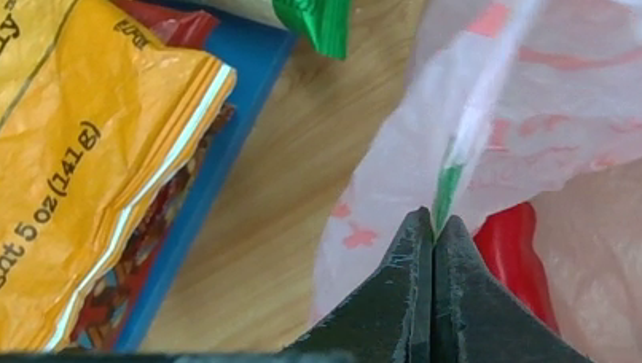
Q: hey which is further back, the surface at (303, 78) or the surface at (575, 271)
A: the surface at (303, 78)
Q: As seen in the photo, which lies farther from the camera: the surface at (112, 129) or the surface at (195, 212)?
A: the surface at (195, 212)
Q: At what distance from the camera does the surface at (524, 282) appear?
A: 31.5 centimeters
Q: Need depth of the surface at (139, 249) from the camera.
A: 36.9 centimeters
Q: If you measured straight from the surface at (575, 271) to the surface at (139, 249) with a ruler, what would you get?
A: 22.0 centimeters
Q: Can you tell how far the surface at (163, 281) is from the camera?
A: 40.7 centimeters
